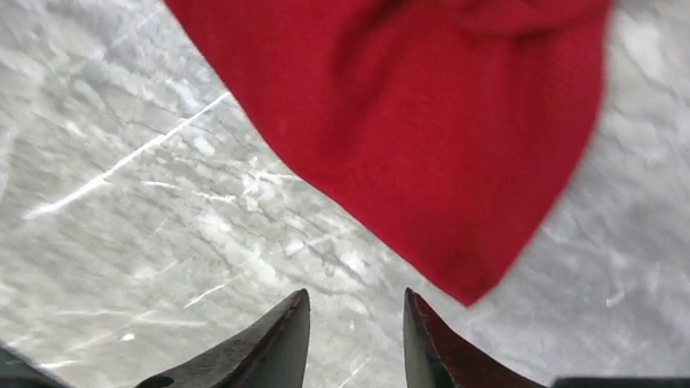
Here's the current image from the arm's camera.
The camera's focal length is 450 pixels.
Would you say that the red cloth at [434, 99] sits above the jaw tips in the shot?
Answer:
Yes.
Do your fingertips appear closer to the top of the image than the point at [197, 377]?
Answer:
Yes.
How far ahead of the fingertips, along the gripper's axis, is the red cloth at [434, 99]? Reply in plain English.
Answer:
Approximately 3.0 inches.
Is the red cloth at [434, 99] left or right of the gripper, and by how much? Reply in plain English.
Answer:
Best guess: 1.2 inches to the right.
